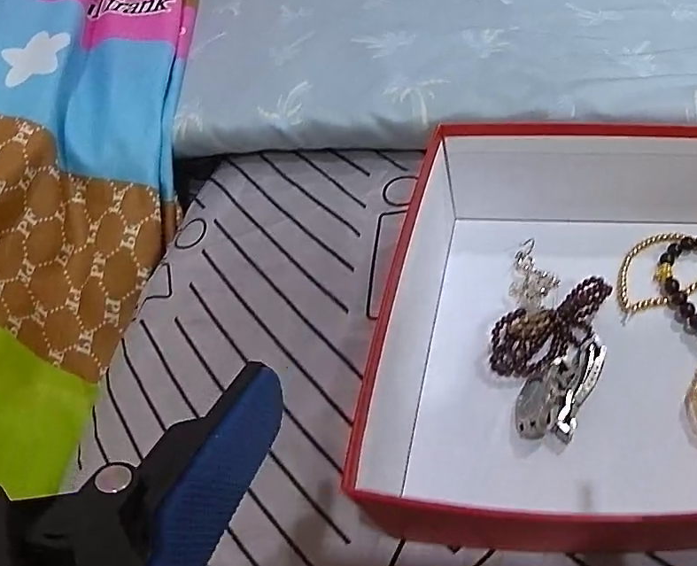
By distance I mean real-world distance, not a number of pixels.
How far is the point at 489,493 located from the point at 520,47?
0.960ft

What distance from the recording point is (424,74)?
0.340 m

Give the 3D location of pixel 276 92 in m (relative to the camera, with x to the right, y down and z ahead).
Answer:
(-0.054, -0.130, 0.365)

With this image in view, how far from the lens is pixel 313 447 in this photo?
236 millimetres

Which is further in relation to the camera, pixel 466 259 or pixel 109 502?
pixel 466 259

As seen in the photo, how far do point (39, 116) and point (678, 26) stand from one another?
1.607 feet

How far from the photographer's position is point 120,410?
26.9 centimetres

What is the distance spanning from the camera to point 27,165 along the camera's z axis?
330 millimetres

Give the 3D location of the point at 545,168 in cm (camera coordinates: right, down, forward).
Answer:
(9.9, -5.7, 25.7)

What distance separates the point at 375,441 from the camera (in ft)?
0.593

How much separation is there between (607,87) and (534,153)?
95 mm

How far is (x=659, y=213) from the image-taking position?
0.255m

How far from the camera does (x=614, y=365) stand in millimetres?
221

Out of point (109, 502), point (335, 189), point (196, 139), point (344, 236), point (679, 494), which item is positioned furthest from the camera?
point (196, 139)

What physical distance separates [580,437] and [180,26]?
45.9 cm

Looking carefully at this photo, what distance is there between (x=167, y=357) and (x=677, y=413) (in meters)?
0.252

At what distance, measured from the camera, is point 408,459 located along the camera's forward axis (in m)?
0.221

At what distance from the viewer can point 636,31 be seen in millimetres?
331

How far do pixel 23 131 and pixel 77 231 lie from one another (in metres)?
0.084

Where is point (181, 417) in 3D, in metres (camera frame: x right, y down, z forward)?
(-0.085, 0.067, 0.258)

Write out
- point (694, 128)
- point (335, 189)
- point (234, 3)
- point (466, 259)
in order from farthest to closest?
1. point (234, 3)
2. point (335, 189)
3. point (466, 259)
4. point (694, 128)

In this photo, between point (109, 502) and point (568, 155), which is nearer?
point (109, 502)
